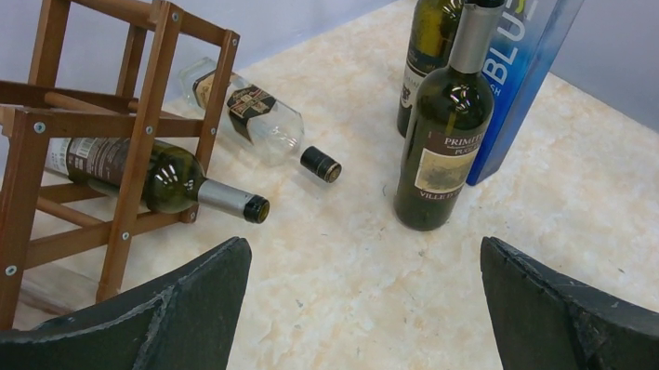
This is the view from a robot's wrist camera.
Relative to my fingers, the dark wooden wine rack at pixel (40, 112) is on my left.
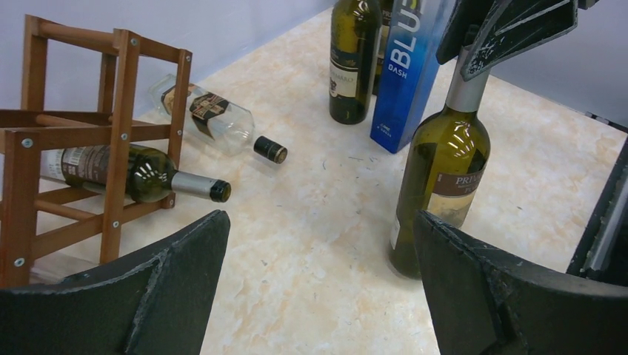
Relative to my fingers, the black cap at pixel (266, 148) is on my left.
